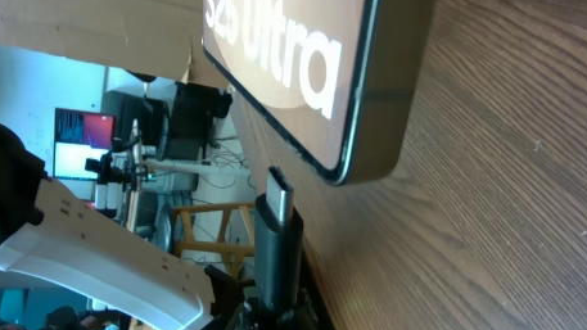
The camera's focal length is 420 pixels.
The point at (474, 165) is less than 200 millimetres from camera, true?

No.

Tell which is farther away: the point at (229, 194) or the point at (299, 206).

My answer is the point at (229, 194).

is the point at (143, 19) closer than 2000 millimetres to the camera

Yes.

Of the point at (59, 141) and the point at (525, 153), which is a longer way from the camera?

Probably the point at (59, 141).

